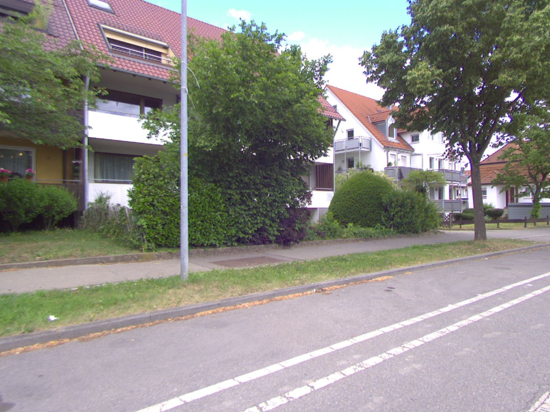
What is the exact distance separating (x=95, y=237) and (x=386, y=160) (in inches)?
1038

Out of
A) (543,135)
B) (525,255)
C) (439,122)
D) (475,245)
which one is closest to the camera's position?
(525,255)

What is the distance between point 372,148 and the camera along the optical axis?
1306 inches

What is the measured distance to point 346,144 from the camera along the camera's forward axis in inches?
1399

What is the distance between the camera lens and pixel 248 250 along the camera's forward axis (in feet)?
35.3

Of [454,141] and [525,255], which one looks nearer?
[525,255]

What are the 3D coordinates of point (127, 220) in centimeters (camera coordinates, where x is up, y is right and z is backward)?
(-37, -399, -1031)

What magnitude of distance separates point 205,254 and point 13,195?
688 cm

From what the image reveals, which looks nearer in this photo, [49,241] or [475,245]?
[49,241]

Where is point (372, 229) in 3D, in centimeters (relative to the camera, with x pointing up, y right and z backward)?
(-90, 384, -1459)

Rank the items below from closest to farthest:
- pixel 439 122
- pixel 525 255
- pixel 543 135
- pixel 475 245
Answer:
pixel 525 255, pixel 475 245, pixel 439 122, pixel 543 135

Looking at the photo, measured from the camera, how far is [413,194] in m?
15.7

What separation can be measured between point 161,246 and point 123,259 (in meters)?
0.95

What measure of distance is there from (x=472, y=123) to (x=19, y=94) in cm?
1364

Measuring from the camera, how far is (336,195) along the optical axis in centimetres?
1740

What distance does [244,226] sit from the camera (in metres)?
10.6

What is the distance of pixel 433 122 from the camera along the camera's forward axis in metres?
16.3

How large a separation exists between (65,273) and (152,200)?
100 inches

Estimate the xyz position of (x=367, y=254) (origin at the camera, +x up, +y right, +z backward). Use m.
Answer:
(-1.24, 2.48, -9.97)

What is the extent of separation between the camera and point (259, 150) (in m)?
10.4

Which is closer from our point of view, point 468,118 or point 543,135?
point 468,118

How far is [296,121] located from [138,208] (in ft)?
14.9

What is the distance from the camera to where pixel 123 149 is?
17350mm
